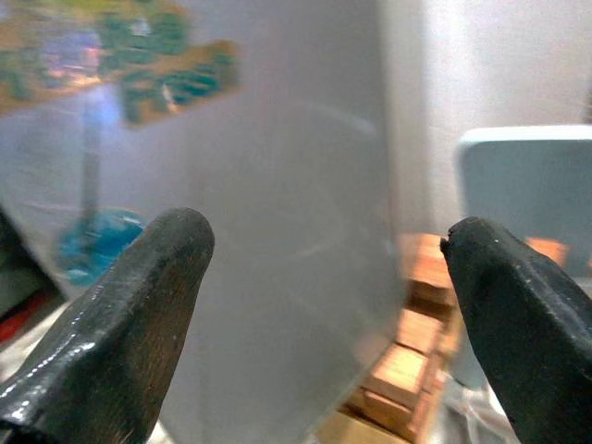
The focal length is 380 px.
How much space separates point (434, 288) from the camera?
33.41 inches

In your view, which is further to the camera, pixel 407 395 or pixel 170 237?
pixel 407 395

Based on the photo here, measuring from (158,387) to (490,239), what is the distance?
76 mm

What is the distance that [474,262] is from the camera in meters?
0.085

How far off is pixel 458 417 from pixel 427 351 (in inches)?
7.66

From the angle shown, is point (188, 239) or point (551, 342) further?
point (188, 239)

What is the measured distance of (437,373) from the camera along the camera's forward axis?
0.808 m

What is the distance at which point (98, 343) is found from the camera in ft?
0.187

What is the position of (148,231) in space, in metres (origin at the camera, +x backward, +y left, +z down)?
(-0.083, 0.033, 0.003)

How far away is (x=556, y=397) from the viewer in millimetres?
62

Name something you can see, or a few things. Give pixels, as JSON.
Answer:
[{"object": "door", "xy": [278, 185]}]

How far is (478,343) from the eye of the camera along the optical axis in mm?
86

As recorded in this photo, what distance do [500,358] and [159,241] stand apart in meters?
0.075

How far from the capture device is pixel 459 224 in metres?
0.097

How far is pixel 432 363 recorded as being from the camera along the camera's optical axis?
0.772 m

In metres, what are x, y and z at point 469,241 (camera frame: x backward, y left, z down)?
(-0.088, -0.041, 0.005)

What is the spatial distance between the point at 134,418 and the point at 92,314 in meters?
0.021
